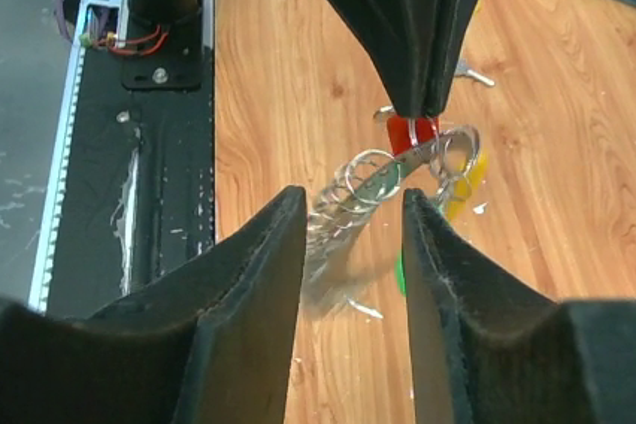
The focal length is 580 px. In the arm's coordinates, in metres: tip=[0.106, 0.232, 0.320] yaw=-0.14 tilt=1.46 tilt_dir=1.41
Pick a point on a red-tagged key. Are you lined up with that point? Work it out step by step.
Red-tagged key: pixel (400, 129)
Spot straight below the gripper: (294, 402)
Error right in the image ≈ 0.025 m
Error up in the image ≈ 0.061 m
Image right, in the arm's axes = (cos(yaw), sin(yaw)) = (cos(-0.14), sin(-0.14)) = (0.990, -0.140)
Image up, in the arm's axes = (-sin(yaw), cos(yaw)) = (0.140, 0.990)
Move = error right × image right + error up × image up = 0.025 × (0.990, -0.140) + 0.061 × (0.140, 0.990) = (0.033, 0.057) m
Goal = tip + move = (0.106, 0.232) + (0.033, 0.057) = (0.139, 0.289) m
Length of the move = √(0.033² + 0.057²) = 0.066 m
Lined up (within 0.02 m)? 0.066 ≥ 0.02, so no
